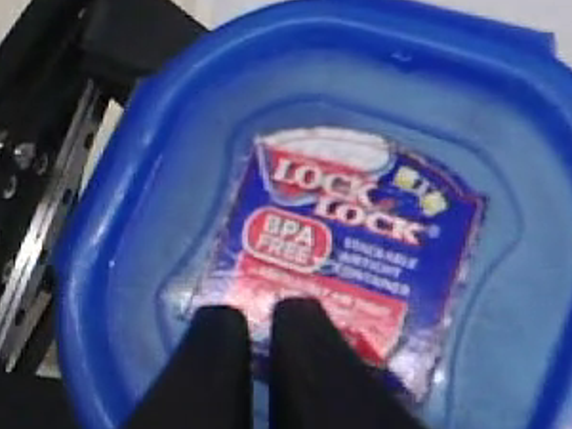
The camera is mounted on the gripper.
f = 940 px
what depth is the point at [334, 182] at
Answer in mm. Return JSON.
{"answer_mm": 135}
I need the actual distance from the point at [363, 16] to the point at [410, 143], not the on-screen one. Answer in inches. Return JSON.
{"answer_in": 0.8}
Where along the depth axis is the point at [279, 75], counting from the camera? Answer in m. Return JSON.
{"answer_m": 0.143}
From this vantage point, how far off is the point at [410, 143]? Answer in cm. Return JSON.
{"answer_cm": 13.6}
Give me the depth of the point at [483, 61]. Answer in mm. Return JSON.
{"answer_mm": 135}
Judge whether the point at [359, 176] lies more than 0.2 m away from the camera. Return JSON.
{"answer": false}
